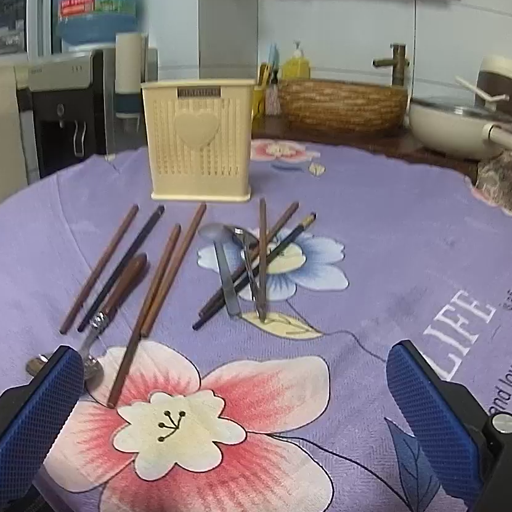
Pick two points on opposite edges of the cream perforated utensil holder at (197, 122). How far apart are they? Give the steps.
Real size ≈ 13.0 cm
Opposite edges: (148, 140), (249, 140)
Apparent size = 249 - 148 = 101 px
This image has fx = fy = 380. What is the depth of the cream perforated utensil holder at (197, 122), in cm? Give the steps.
Distance from the camera = focal length × real size / apparent size = 380 × 13.0 / 101 = 48.9 cm
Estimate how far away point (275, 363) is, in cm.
22.2
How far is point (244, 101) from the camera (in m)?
0.435
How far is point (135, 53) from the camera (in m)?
0.893
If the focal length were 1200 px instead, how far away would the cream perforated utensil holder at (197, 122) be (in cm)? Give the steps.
Distance from the camera = focal length × real size / apparent size = 1200 × 13.0 / 101 = 154.5 cm
